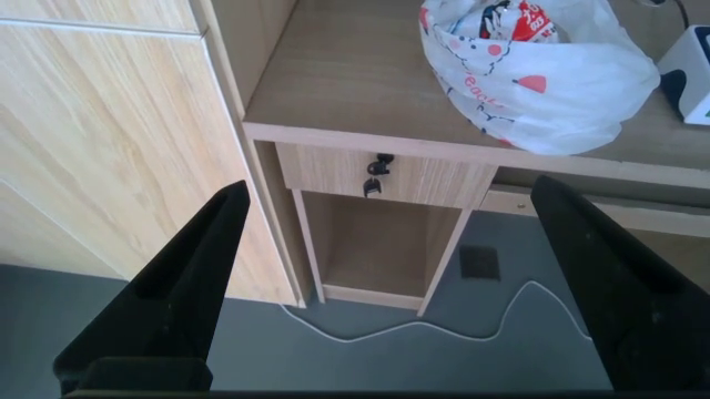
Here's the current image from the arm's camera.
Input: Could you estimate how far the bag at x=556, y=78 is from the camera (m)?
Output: 0.343
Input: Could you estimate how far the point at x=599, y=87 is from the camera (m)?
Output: 0.346
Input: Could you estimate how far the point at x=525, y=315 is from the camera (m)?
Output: 1.052
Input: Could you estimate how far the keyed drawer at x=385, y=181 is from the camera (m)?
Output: 0.516
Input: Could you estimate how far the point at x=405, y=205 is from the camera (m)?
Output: 1.066
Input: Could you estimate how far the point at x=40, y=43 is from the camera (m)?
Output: 0.385
